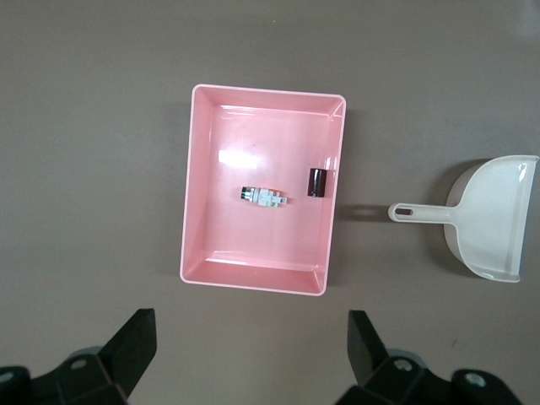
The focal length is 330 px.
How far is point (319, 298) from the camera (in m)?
0.637
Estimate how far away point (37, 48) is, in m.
0.613
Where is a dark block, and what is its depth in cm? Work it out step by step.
Pixel: (317, 181)
Edges: (315, 197), (318, 168)
Size in the image = √((318 - 315)² + (197 - 168)²) = 29 px
Actual size ≈ 5.2 cm
Depth = focal length × actual size / size in the image = 330 × 5.2 / 29 = 59.2 cm
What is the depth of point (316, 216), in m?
0.624
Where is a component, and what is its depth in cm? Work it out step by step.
Pixel: (265, 195)
Edges: (241, 193), (286, 201)
Size in the image = √((286 - 241)² + (201 - 193)²) = 46 px
Actual size ≈ 8.5 cm
Depth = focal length × actual size / size in the image = 330 × 8.5 / 46 = 61.0 cm
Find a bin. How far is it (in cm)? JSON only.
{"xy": [200, 211], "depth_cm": 59.8}
